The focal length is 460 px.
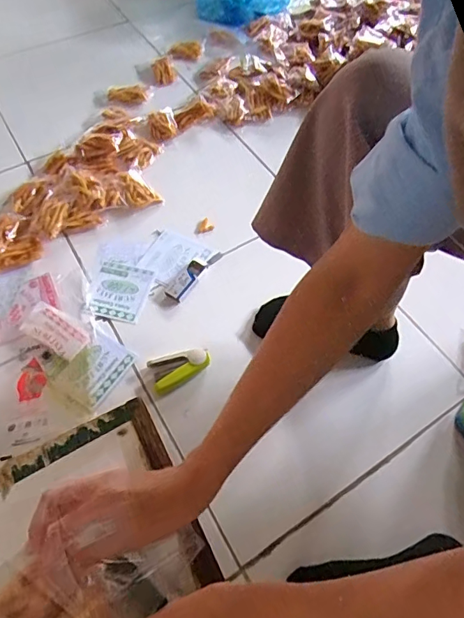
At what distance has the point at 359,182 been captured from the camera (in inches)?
12.51

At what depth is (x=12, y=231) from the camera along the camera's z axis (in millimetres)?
767

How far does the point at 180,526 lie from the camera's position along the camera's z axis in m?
0.376

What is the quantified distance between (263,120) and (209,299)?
0.452 m

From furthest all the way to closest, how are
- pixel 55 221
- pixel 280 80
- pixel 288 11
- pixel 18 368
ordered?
1. pixel 288 11
2. pixel 280 80
3. pixel 55 221
4. pixel 18 368

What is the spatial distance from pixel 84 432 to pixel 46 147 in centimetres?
135.8

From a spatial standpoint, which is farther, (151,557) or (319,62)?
(319,62)

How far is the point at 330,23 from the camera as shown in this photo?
1.047 m

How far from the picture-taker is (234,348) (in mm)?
676

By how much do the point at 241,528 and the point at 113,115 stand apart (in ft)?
2.591

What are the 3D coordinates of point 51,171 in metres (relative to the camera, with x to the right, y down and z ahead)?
(-0.339, -0.261, 0.847)

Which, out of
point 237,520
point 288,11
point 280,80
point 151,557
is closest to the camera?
point 151,557

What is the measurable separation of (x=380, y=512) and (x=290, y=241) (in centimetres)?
34.7

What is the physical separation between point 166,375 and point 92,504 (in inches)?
11.27

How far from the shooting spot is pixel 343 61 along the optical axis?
3.210 feet

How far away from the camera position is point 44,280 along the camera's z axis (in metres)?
0.741

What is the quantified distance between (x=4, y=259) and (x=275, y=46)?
0.788 meters

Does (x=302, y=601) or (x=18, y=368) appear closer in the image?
(x=302, y=601)

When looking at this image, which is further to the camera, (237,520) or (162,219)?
(162,219)

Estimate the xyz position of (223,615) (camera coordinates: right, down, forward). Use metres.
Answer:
(-0.005, 0.202, 0.322)

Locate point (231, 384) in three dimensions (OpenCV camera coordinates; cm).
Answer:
(-0.1, 10.4, 65.5)

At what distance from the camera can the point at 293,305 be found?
0.377m

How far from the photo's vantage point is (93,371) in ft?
2.176
